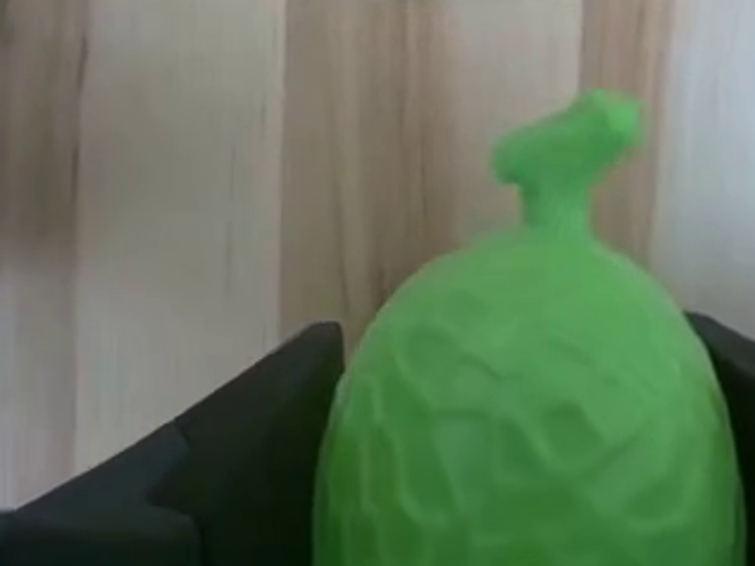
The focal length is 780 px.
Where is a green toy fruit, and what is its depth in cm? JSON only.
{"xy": [532, 481], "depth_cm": 7.1}
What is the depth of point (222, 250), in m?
0.104
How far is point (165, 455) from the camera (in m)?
0.067
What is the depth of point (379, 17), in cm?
10.0
